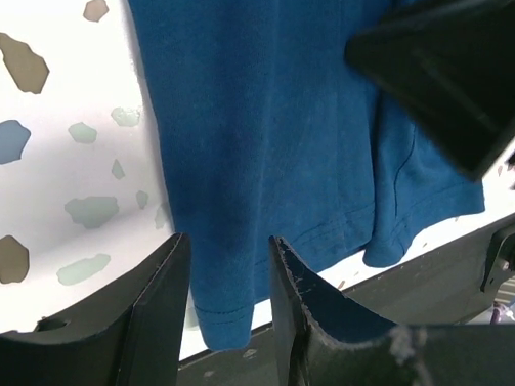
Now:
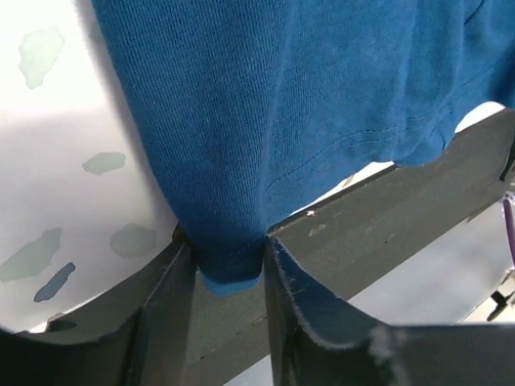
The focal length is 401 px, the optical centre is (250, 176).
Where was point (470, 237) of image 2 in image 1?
hidden
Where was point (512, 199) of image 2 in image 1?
[503, 309]
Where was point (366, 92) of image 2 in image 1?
[343, 228]
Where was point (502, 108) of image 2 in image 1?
[467, 231]
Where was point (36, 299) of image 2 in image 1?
hidden
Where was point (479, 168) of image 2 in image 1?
[458, 279]
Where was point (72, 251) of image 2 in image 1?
hidden
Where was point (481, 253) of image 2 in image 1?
hidden
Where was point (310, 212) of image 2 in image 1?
hidden
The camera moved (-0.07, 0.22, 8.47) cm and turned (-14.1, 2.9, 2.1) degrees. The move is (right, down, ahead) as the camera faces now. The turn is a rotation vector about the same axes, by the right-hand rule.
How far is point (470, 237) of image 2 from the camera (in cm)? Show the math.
In image 1: hidden, so can't triangulate
Depth by eye ≈ 40.7 cm
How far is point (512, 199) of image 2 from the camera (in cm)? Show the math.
In image 1: (503, 309)
Lens distortion: small
With the camera's turn undone = (503, 309) rotated by (14.1, -2.9, -2.1) degrees = (468, 195)
Shift in x = 468 − 512 = -44 px
Pixels from centre = 468 − 250 = 218 px
Depth = (focal length × move right − pixels from centre × move ahead) ÷ shift = (401 × (-0.07) − 218 × 8.47) ÷ (-44) = (-28.07 − 1846.46) ÷ (-44) = -1874.53 ÷ (-44) = 42.6 cm
